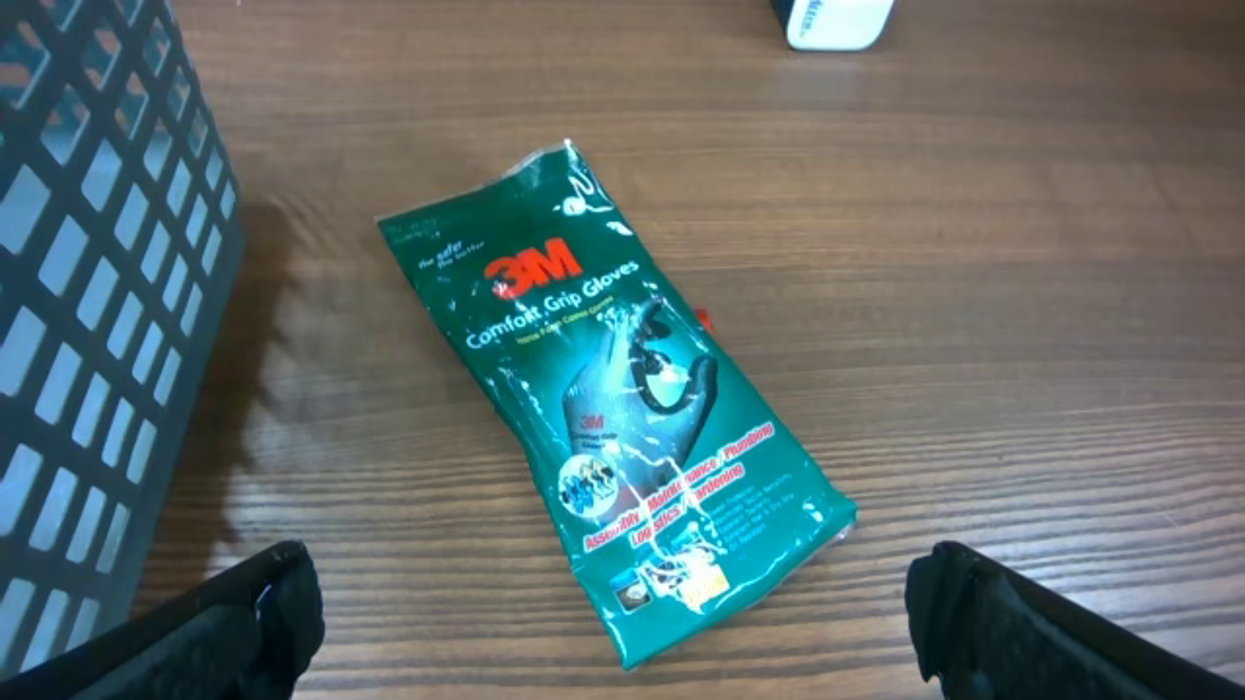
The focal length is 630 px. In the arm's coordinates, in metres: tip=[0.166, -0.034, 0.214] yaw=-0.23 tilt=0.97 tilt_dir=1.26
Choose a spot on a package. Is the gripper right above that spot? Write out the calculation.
Package: pixel (693, 504)
Going straight down, the gripper lands at: (562, 662)
Error right in the picture ≈ 0.060 m
Error up in the picture ≈ 0.071 m
Picture right, in the arm's axes = (cos(yaw), sin(yaw)) = (cos(-0.23), sin(-0.23)) = (0.974, -0.228)
Picture up, in the arm's axes = (-sin(yaw), cos(yaw)) = (0.228, 0.974)
Move = error right × picture right + error up × picture up = 0.060 × (0.974, -0.228) + 0.071 × (0.228, 0.974) = (0.075, 0.055) m
New position = tip + move = (0.166, -0.034) + (0.075, 0.055) = (0.241, 0.021) m
Length of the move = √(0.075² + 0.055²) = 0.093 m
Lined up (within 0.02 m)? 0.093 ≥ 0.02, so no
